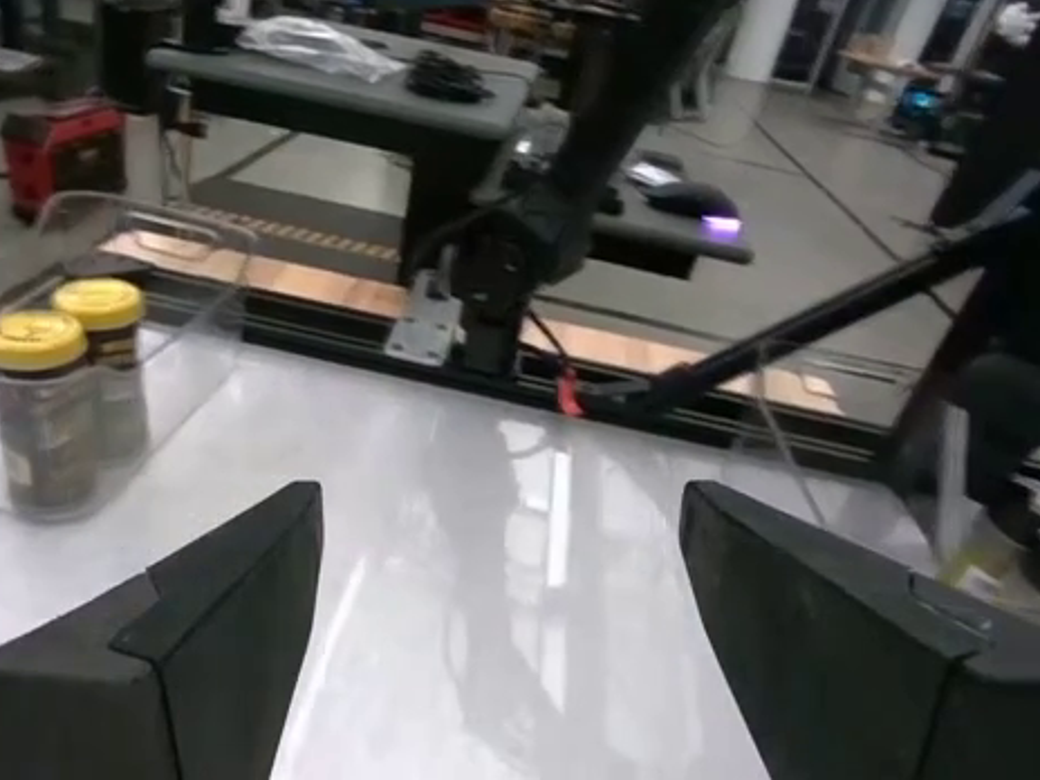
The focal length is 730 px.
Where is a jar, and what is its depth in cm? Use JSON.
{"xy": [32, 341], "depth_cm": 37.4}
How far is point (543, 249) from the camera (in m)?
0.536
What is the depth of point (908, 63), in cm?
521.4
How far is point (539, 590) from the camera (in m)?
0.435
